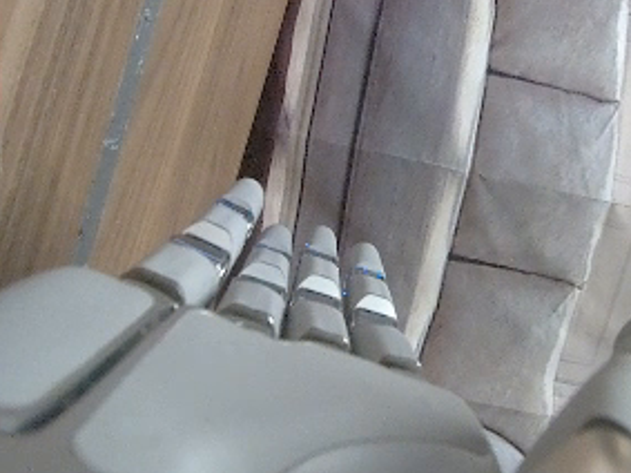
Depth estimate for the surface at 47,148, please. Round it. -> The camera is 0.23 m from the surface at 47,148.
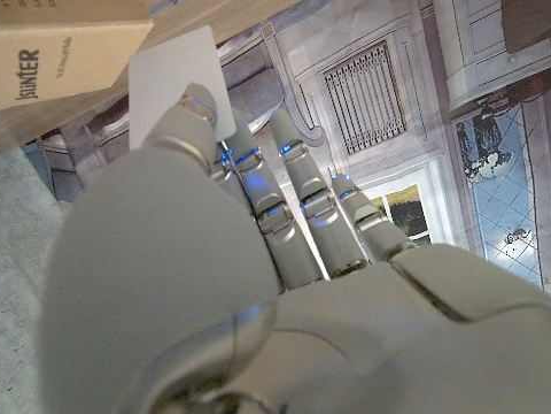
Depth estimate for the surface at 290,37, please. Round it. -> The camera is 0.60 m from the surface at 290,37.
